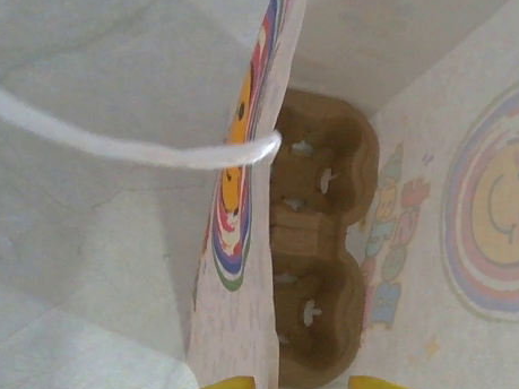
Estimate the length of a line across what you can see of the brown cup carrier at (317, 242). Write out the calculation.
Actual span ≈ 21.6 cm
Opposite edges: (304, 388), (331, 98)
Span in pixels = √((331 - 304)² + (388 - 98)²) = 291 px
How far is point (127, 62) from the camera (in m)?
0.351
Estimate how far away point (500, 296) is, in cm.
20.8
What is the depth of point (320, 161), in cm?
37.9
